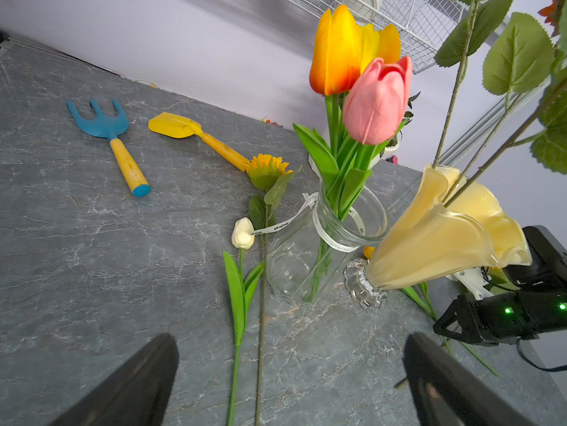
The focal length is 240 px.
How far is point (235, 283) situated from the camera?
1.066 feet

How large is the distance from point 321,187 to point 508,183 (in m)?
0.756

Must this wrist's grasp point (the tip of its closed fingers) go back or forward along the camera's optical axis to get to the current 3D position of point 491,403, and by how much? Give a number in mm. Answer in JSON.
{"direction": "back", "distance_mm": 37}

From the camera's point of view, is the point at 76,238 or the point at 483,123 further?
the point at 483,123

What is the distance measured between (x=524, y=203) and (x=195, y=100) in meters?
0.897

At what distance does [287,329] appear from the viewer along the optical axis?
1.130 feet

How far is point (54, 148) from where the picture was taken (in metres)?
0.357

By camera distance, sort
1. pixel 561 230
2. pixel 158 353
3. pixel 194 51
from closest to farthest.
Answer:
pixel 158 353, pixel 194 51, pixel 561 230

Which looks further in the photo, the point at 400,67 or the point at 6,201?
the point at 6,201

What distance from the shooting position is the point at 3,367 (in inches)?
8.79

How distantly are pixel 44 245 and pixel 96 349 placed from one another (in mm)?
134

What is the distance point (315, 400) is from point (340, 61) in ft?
1.154

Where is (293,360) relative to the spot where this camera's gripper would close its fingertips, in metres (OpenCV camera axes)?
(0.013, 0.137, 0.229)

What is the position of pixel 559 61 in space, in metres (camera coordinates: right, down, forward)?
(0.153, -0.078, 0.129)

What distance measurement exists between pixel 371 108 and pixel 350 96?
1.9 cm

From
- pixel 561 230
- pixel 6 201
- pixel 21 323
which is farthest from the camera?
pixel 561 230

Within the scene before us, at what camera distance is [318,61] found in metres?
0.148

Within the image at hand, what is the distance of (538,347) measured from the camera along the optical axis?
55.6 cm

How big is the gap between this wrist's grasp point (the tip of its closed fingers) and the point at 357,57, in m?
0.156

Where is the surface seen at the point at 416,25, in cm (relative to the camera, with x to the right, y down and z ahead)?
(29.3, -38.5, 51.5)

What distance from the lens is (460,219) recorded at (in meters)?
0.256

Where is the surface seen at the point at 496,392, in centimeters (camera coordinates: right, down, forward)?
(38.6, 30.5, 43.1)

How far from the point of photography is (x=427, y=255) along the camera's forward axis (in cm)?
30.2

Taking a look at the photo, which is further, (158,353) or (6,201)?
(6,201)

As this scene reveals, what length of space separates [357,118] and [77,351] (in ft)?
1.090

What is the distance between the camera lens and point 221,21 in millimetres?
481

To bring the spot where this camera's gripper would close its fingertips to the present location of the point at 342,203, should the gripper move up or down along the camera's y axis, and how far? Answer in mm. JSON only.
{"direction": "up", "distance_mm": 58}
